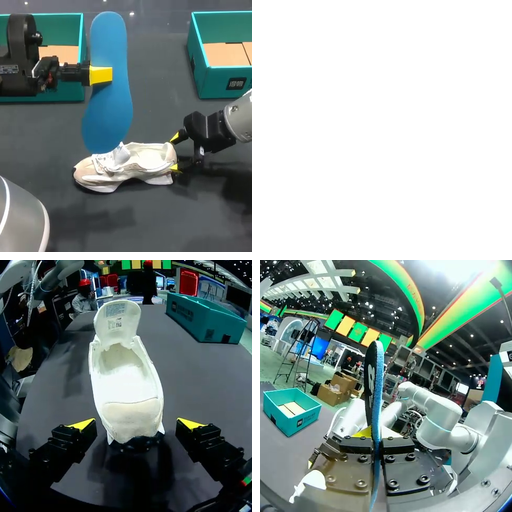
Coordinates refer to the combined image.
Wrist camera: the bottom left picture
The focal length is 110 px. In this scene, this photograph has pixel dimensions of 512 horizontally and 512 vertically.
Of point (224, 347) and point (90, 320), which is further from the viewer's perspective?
point (90, 320)

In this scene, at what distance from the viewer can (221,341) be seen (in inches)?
12.19

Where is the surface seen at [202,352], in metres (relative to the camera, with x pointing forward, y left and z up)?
(0.287, -0.245, 0.106)

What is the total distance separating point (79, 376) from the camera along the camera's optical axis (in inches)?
10.79

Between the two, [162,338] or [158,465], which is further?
[162,338]

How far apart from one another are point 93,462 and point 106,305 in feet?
0.79

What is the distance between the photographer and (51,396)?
245 millimetres

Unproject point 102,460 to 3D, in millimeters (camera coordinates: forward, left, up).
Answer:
(153, 42, -124)

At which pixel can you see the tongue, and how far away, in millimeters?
[116,316], 143 millimeters

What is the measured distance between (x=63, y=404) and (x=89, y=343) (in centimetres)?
24.5

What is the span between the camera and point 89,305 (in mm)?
1456

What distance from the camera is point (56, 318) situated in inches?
53.37

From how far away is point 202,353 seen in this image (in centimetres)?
28.4

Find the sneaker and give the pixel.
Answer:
(123,390)

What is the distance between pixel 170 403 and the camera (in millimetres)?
203

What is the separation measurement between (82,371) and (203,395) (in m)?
0.31

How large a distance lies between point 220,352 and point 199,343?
8.8 cm

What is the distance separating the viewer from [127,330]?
168mm

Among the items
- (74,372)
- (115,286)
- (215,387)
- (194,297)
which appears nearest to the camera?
(215,387)
